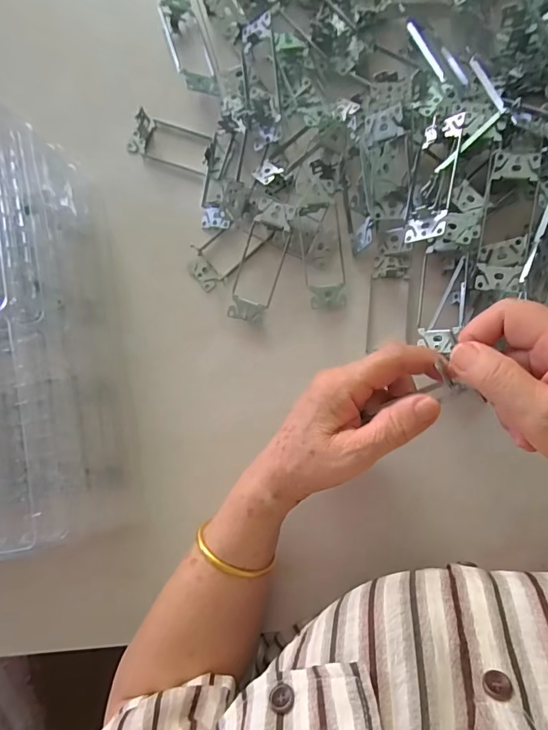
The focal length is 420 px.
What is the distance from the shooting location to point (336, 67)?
0.410 meters

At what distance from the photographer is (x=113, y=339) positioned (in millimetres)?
430

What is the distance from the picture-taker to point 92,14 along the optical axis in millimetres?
494

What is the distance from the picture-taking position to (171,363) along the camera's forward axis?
16.44 inches

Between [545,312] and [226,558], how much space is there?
0.874 ft

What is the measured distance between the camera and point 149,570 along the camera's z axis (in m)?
0.400

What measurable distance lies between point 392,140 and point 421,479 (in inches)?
11.09

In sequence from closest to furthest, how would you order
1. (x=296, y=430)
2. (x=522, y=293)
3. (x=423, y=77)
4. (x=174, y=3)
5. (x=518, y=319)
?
(x=518, y=319) < (x=296, y=430) < (x=522, y=293) < (x=423, y=77) < (x=174, y=3)

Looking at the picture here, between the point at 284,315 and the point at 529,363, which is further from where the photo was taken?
the point at 284,315

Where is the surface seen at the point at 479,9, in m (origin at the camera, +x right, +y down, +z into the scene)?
(0.177, -0.298, 0.381)

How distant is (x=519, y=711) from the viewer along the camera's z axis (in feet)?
0.519

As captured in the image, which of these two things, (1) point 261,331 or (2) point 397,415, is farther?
(1) point 261,331

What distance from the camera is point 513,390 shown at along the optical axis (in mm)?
218

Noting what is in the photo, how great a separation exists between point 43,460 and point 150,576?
157mm

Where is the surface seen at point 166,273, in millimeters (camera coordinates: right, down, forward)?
(-100, -83, 428)

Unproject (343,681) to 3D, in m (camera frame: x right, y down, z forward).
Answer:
(0.034, 0.154, 0.185)

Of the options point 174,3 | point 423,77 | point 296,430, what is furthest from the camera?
point 174,3

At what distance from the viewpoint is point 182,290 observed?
16.62 inches

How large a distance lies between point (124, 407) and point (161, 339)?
76mm

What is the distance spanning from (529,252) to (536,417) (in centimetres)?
17.6

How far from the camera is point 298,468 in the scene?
27.5 cm

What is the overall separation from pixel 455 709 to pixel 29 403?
1.118ft

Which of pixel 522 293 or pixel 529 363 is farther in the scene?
pixel 522 293
